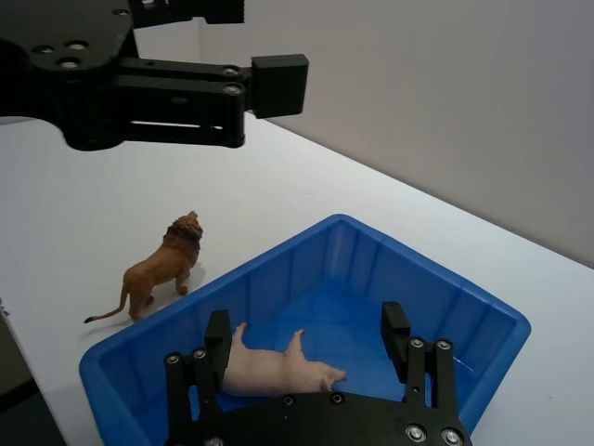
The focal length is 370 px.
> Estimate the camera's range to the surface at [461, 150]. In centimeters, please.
47.8cm
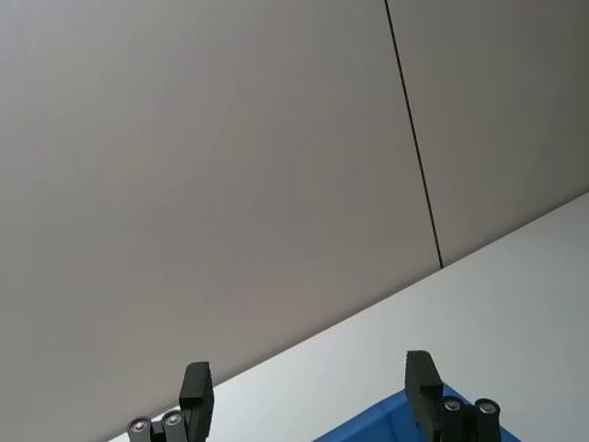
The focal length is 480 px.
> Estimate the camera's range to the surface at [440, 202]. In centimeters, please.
67.0cm
